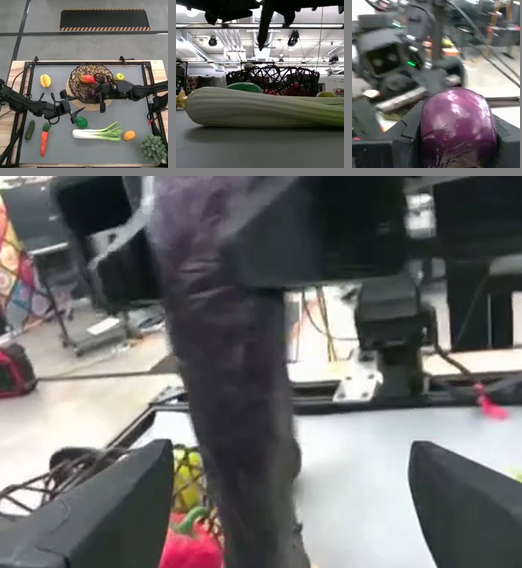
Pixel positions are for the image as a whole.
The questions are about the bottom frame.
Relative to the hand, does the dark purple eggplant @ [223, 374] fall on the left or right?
left

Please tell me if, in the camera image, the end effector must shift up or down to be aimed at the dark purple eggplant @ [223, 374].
up

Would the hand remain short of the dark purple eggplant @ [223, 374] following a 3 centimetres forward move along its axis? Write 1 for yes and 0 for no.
0

